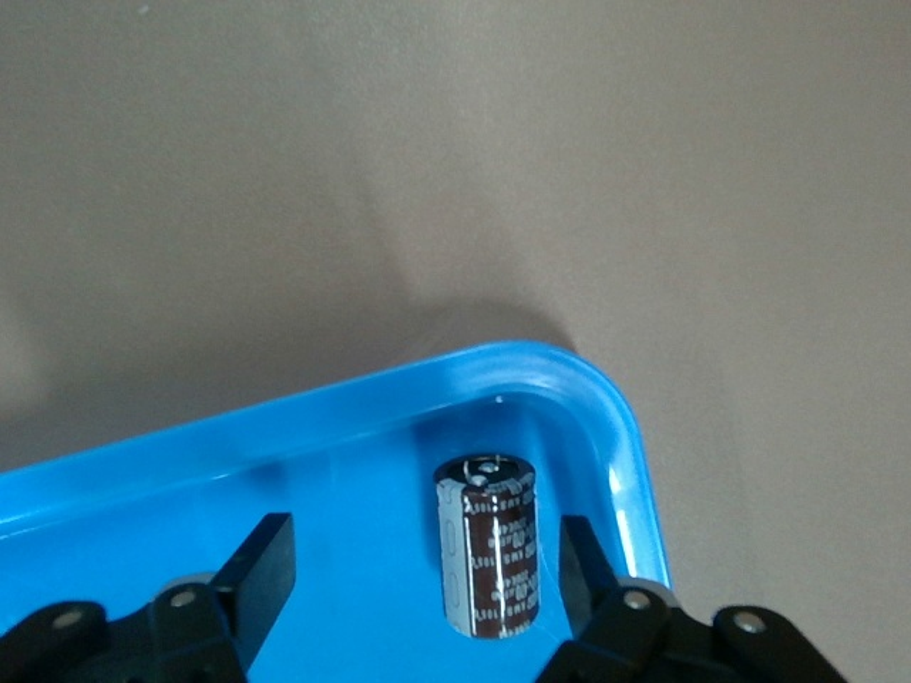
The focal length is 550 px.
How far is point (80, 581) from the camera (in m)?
0.174
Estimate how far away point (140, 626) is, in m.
0.108
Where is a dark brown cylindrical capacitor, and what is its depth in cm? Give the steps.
Location: (486, 491)
Endpoints: (483, 456), (491, 638)
Span in pixels = √((491 - 483)² + (638 - 456)²) = 182 px
Actual span ≈ 5.1 cm
Depth = focal length · actual span / span in pixels = 550 · 5.1 / 182 = 15.4 cm
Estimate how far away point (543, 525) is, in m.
0.177
